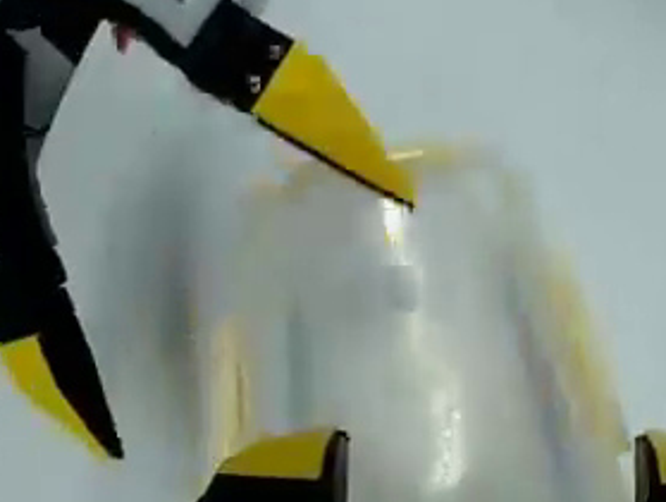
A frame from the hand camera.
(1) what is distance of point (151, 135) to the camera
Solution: 32.8cm
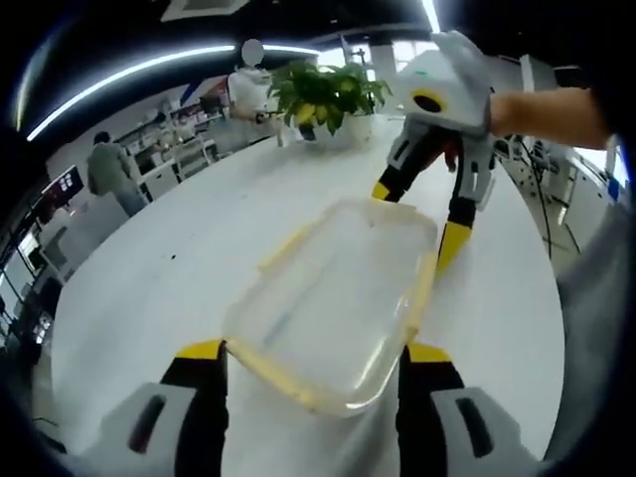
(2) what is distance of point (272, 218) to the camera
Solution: 34.9cm
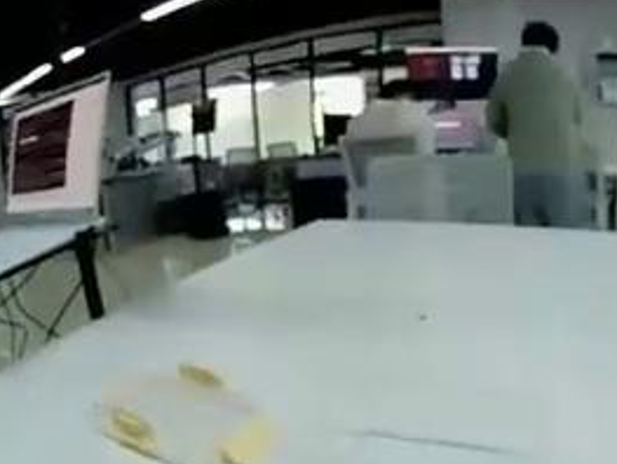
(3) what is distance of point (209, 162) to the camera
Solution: 565.5cm
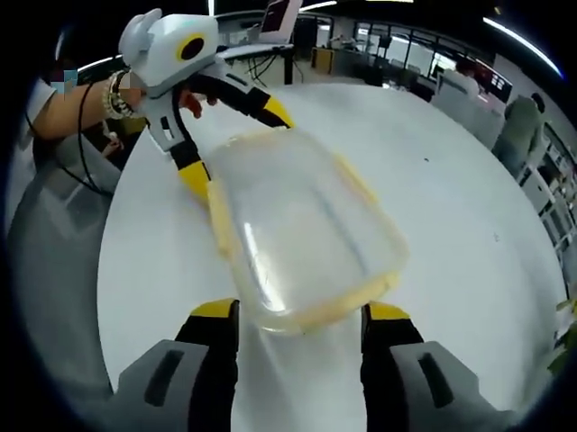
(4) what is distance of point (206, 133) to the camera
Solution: 32.6cm
